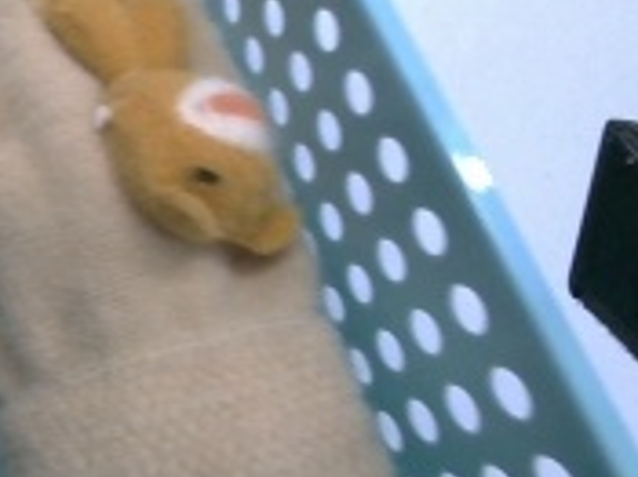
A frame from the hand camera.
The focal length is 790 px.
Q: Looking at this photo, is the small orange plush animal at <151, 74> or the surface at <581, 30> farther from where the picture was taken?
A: The surface at <581, 30>.
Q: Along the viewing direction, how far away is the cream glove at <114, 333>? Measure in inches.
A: 5.7 inches.
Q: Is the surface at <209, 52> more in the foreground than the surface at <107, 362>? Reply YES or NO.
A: NO.
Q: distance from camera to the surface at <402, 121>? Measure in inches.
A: 5.9 inches.
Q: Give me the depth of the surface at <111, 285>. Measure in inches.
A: 5.8 inches.
